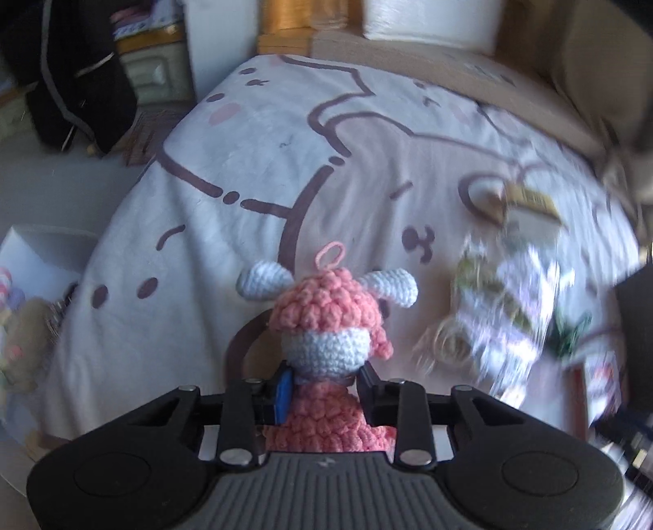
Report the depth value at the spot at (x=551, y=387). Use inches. About 7.3 inches.
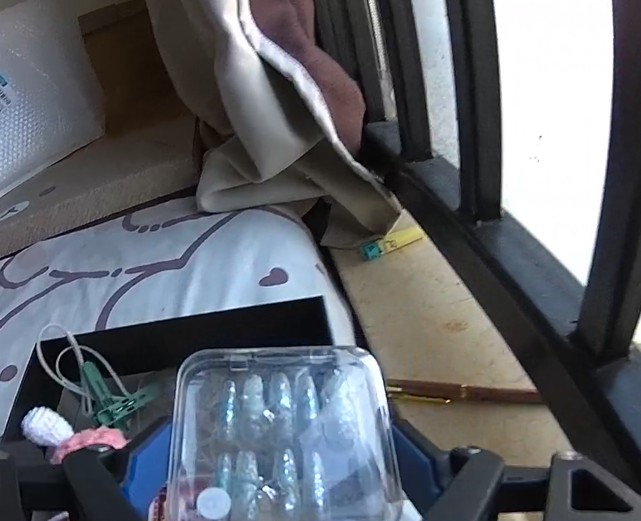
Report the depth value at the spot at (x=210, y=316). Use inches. About 10.9 inches.
